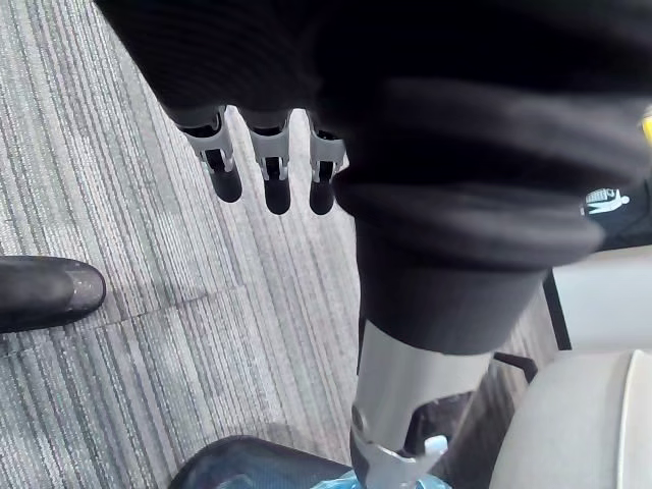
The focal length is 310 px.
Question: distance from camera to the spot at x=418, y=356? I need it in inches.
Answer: Around 2.5 in.

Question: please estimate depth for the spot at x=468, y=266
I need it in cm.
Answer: The depth is 5.2 cm.

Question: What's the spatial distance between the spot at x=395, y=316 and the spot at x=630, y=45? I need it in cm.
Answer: Around 5.5 cm, point to point.

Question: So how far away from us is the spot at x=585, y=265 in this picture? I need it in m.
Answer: Maybe 1.284 m.

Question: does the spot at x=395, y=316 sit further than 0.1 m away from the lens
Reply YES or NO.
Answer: NO.

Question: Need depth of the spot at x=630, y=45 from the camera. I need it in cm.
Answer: That's 4.2 cm.

